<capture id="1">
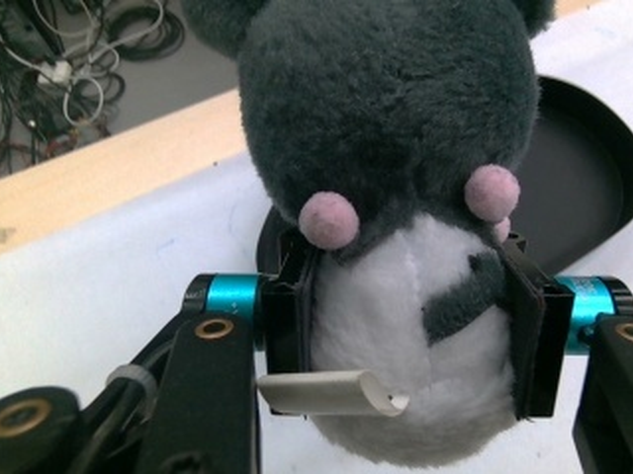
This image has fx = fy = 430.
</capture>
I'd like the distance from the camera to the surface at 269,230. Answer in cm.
28.1 centimeters.
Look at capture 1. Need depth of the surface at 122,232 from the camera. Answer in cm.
31.8 centimeters.
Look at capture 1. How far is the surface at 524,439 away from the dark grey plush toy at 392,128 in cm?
25.7 centimeters.
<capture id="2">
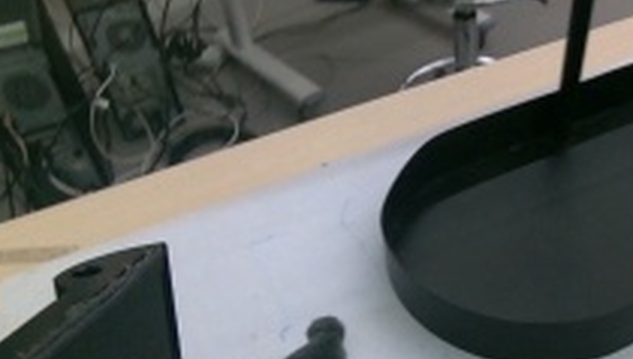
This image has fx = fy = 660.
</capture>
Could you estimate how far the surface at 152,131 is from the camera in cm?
173.1 centimeters.
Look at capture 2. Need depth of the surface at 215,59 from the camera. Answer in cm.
202.9 centimeters.
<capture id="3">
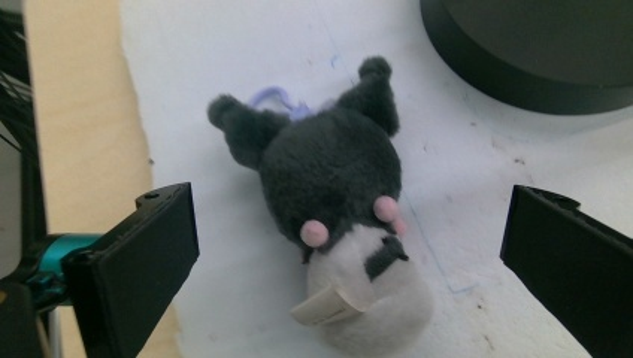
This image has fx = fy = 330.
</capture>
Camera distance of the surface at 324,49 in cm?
20.0 centimeters.
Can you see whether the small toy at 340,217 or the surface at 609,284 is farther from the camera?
The small toy at 340,217.
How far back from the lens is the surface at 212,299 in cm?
17.1 centimeters.
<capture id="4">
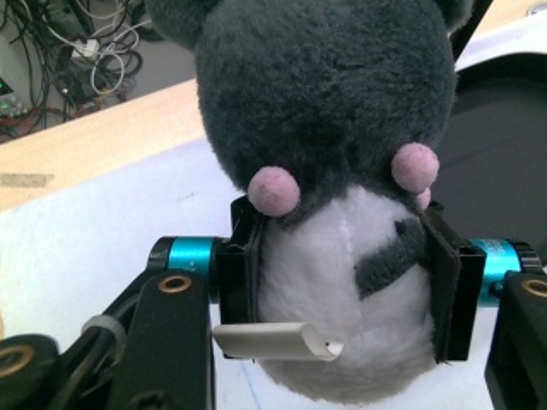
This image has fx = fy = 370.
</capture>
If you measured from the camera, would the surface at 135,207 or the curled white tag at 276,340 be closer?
The curled white tag at 276,340.
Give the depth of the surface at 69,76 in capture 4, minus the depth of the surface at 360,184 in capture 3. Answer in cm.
110.6 centimeters.
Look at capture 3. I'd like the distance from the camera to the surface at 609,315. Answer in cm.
6.4 centimeters.
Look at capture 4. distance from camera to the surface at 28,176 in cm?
32.2 centimeters.
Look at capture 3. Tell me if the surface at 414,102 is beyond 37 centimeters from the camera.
Nope.
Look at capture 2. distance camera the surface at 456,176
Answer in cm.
38.1 centimeters.
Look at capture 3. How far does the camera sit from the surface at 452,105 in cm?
17.9 centimeters.
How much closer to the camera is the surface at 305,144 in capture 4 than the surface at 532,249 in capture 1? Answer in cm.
23.5 centimeters.
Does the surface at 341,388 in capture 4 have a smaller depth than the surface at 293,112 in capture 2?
Yep.
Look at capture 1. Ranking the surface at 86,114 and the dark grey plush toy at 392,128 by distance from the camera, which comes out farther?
The surface at 86,114.
